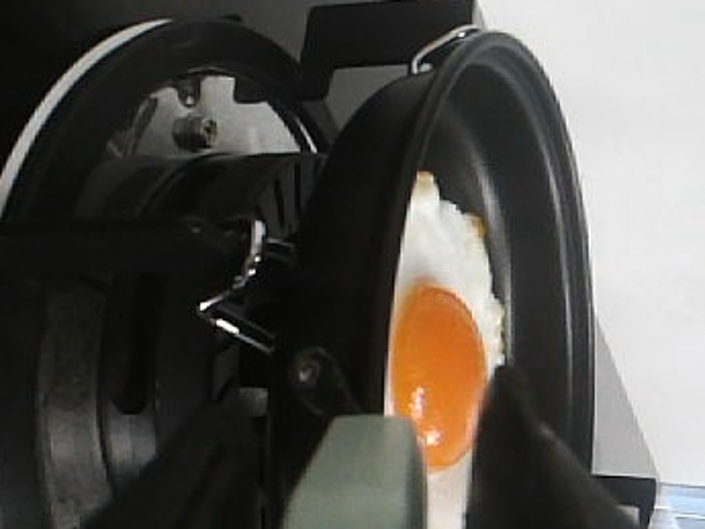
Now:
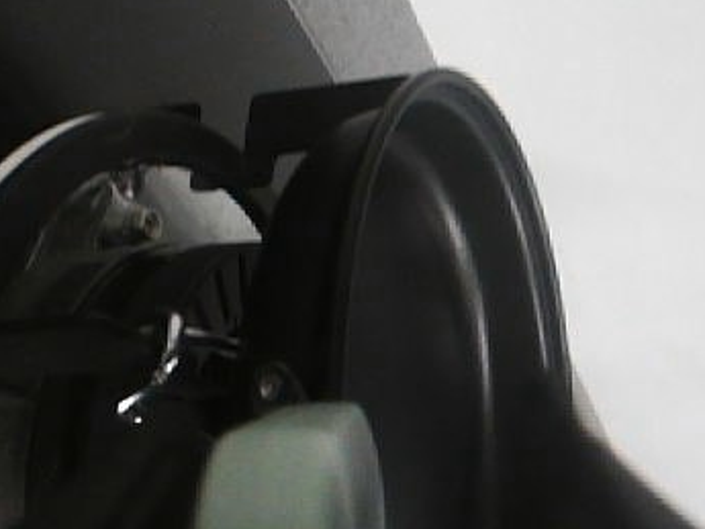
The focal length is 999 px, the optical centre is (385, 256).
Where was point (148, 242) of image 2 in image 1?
[206, 148]
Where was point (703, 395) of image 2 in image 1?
out of view
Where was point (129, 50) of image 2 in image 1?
out of view
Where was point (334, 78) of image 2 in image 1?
out of view
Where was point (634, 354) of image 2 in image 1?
[646, 284]
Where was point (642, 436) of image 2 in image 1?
[648, 365]
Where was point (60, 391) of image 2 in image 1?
[133, 284]
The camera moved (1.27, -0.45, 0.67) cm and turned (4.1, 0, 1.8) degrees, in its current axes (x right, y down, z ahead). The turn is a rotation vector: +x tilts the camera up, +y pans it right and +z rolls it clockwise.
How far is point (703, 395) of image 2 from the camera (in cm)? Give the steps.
In image 1: out of view, so can't triangulate
Depth by eye ≈ 80.3 cm
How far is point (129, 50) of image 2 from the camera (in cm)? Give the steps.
In image 1: out of view, so can't triangulate
Depth by eye ≈ 26.4 cm
